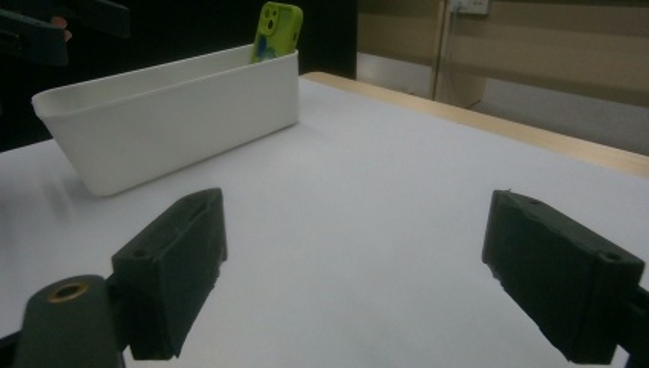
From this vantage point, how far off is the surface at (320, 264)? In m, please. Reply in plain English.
The distance from the camera to the surface at (320, 264) is 0.252 meters.
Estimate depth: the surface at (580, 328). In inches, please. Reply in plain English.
The distance between the lens and the surface at (580, 328) is 2.6 inches.
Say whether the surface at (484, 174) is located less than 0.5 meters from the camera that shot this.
yes
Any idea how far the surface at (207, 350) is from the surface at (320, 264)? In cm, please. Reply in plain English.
The real-world distance between the surface at (207, 350) and the surface at (320, 264) is approximately 9.5 centimeters.
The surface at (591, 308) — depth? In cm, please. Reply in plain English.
The camera is separated from the surface at (591, 308) by 6.4 centimeters.
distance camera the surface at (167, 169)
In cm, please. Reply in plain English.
The surface at (167, 169) is at a depth of 36.4 centimeters.
